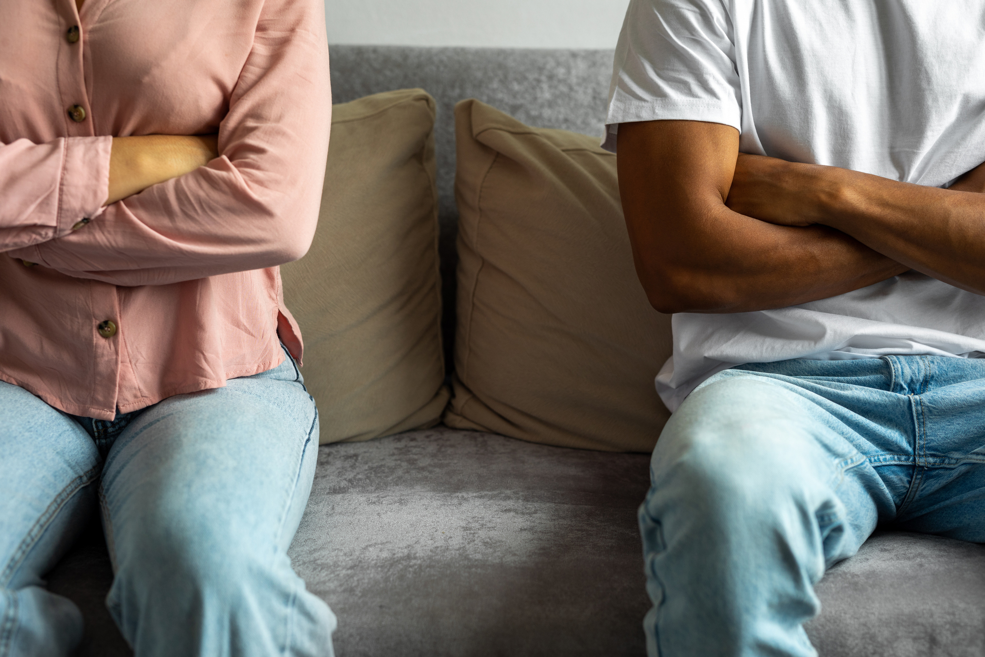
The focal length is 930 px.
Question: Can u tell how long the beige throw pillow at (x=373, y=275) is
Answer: 48 centimeters

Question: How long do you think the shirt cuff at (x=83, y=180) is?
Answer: 10 centimeters

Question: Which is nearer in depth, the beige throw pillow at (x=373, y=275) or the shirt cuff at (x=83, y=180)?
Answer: the shirt cuff

